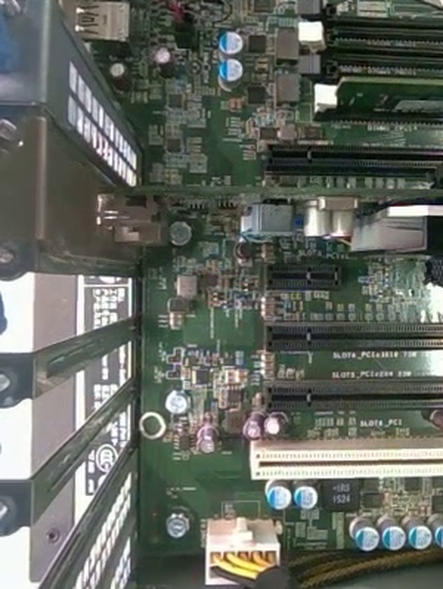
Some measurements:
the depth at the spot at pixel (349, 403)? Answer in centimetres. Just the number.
20.3

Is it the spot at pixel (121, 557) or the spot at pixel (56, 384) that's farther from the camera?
spot at pixel (121, 557)

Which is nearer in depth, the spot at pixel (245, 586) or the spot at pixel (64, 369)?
spot at pixel (64, 369)

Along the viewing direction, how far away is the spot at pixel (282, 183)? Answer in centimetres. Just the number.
20.2

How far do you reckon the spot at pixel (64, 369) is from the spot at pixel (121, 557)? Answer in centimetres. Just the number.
8.7

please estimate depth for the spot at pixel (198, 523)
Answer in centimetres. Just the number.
20.5

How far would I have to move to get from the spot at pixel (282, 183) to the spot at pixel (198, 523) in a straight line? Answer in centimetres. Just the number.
12.1

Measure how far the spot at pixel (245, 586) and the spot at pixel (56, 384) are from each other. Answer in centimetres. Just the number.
11.0

